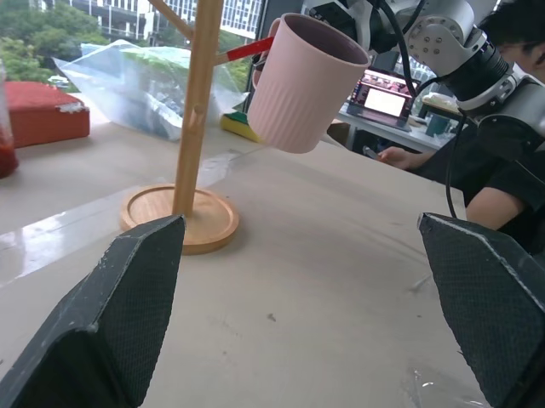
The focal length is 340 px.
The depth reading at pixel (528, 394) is 0.062 meters.
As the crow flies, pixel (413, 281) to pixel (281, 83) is 0.244 meters.
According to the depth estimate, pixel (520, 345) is 0.061 meters from the camera.
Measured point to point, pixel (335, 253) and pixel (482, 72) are 0.248 meters apart.
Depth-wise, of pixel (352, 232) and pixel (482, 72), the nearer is pixel (482, 72).
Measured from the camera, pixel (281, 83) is 0.286 meters away.
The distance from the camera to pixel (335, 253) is 0.371 meters.
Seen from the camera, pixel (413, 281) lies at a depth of 0.355 meters.
